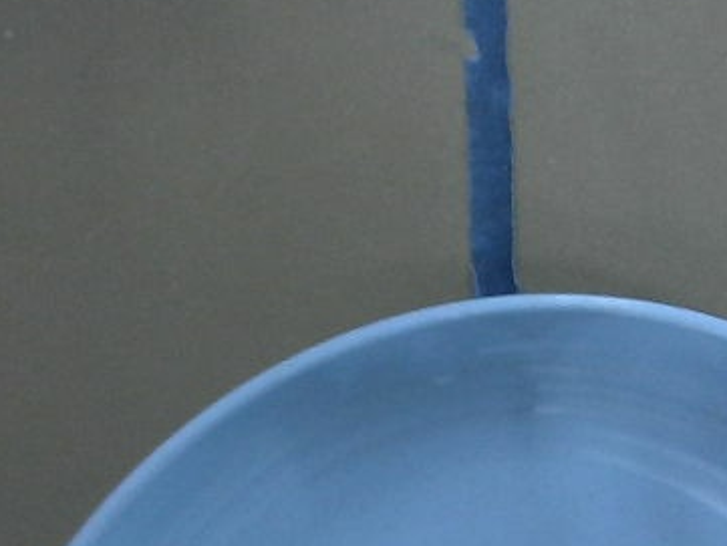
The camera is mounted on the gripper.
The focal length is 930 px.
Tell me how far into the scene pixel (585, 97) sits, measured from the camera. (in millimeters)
193
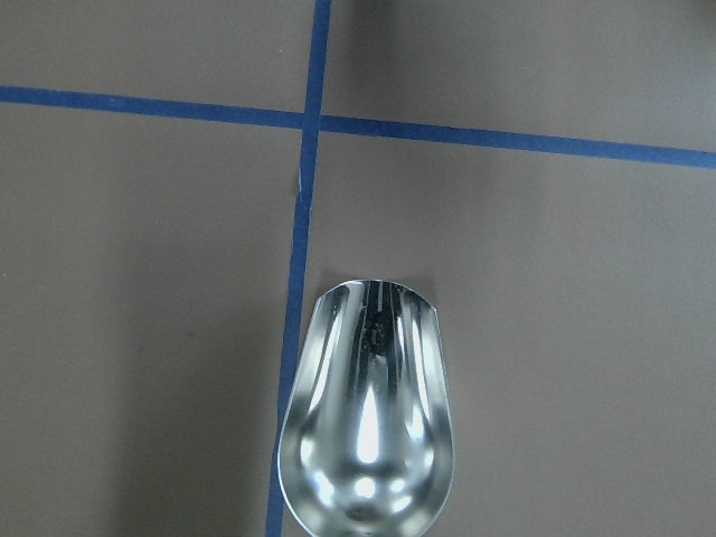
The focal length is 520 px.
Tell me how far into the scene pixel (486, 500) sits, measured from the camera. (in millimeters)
326
